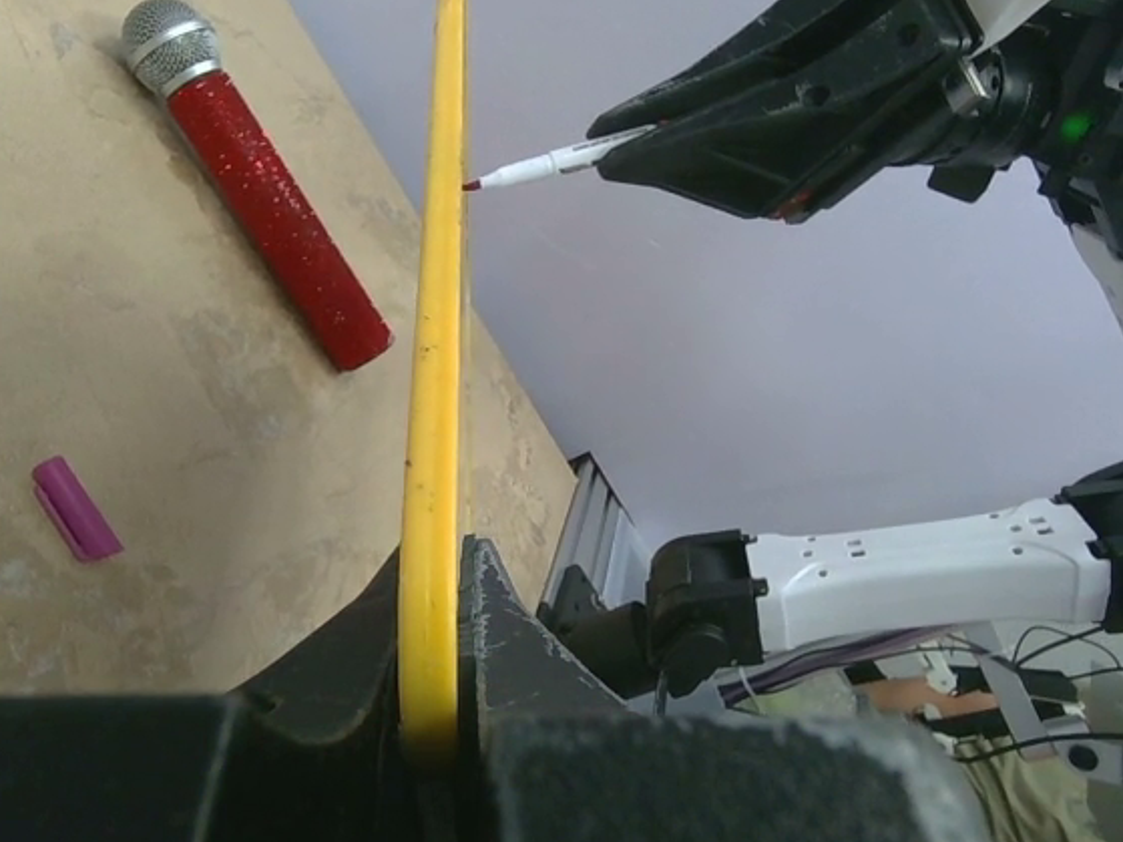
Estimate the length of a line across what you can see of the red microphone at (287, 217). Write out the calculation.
Real size ≈ 22.6 cm
Endpoints: (141, 4), (380, 352)
Apparent size = √((380 - 141)² + (352 - 4)²) = 422 px
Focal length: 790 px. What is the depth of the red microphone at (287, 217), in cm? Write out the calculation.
Distance from the camera = focal length × real size / apparent size = 790 × 22.6 / 422 = 42.3 cm
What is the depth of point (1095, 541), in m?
0.447
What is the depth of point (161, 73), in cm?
42.3
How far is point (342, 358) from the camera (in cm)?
47.7
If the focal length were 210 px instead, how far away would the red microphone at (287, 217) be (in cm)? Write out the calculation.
Distance from the camera = focal length × real size / apparent size = 210 × 22.6 / 422 = 11.2 cm
